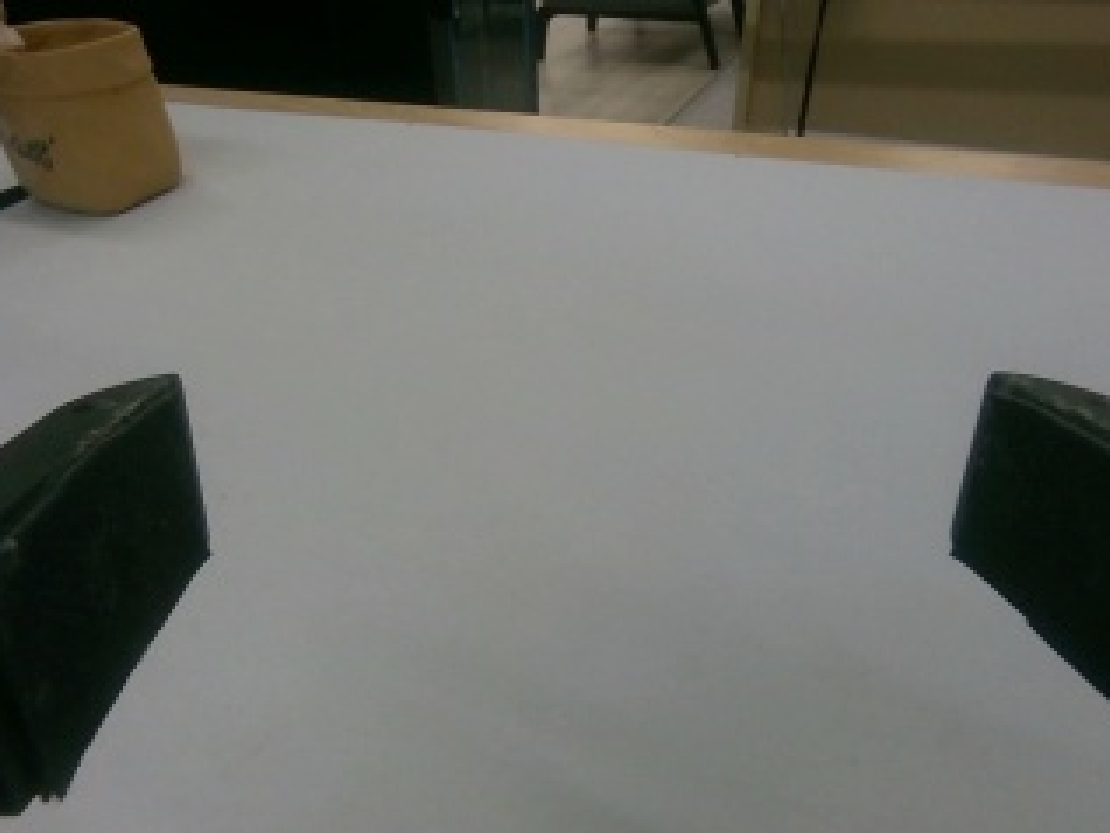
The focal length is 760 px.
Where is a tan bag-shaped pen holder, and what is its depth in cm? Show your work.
Position in the image: (75, 92)
Edge pixels: (0, 139), (158, 92)
Span in the image = sqrt((158 - 0)^2 + (139 - 92)^2) = 165 px
Real span: about 7.9 cm
Depth = focal length * real span / span in the image = 760 * 7.9 / 165 = 36.4 cm
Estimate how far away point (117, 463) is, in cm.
7.4
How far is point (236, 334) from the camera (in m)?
0.286
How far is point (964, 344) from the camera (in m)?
0.253
